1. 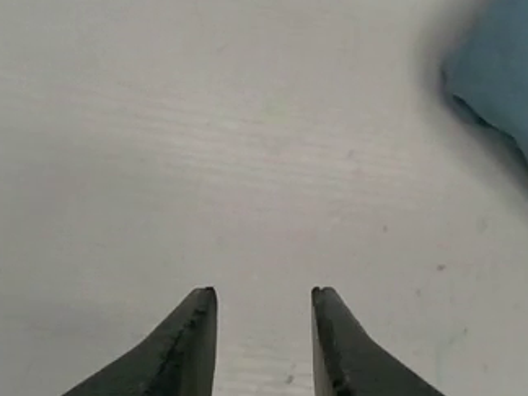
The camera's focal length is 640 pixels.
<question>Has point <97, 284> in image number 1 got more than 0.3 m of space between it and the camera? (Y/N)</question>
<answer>N</answer>
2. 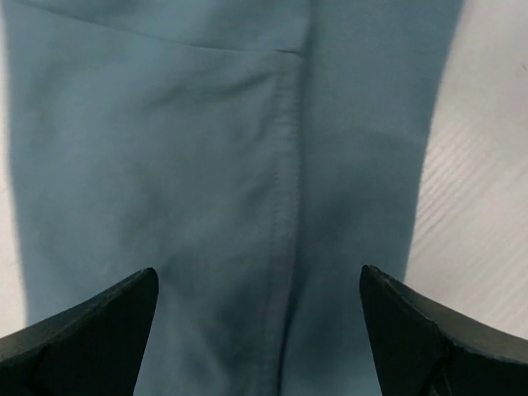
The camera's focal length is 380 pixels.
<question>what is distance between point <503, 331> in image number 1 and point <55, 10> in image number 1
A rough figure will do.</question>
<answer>The actual distance between point <503, 331> in image number 1 and point <55, 10> in image number 1 is close to 0.24 m.</answer>
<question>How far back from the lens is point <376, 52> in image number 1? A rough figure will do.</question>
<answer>From where the picture was taken, point <376, 52> in image number 1 is about 0.28 m away.</answer>
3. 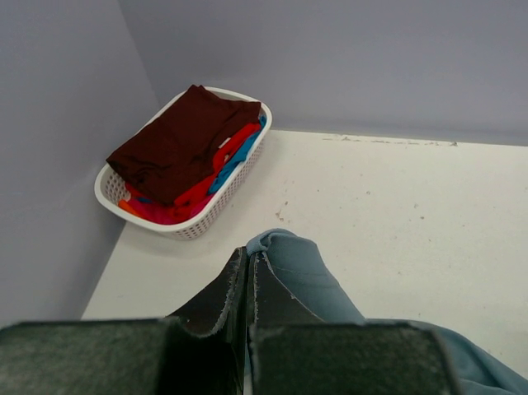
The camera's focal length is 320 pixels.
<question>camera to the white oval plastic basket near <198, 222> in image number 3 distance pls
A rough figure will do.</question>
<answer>The camera is separated from the white oval plastic basket near <198, 222> in image number 3 by 0.55 m.</answer>
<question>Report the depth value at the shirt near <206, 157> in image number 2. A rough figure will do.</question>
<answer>The shirt near <206, 157> in image number 2 lies at roughly 0.18 m from the camera.</answer>
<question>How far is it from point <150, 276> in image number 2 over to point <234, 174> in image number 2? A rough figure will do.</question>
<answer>The distance separating point <150, 276> in image number 2 and point <234, 174> in image number 2 is roughly 0.06 m.</answer>
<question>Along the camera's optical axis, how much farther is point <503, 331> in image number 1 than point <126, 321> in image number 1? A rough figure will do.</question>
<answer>The front-to-back separation from point <126, 321> in image number 1 back to point <503, 331> in image number 1 is 0.04 m.</answer>
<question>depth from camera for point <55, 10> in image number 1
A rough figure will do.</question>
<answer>The range from the camera to point <55, 10> in image number 1 is 0.24 m.</answer>
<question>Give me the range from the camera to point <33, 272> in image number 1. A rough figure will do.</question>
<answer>In camera coordinates, point <33, 272> in image number 1 has a depth of 0.24 m.</answer>
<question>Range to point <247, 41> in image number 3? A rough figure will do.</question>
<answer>Point <247, 41> in image number 3 appears at a camera distance of 0.62 m.</answer>
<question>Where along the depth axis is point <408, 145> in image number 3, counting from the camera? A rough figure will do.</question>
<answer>The image puts point <408, 145> in image number 3 at a depth of 0.70 m.</answer>
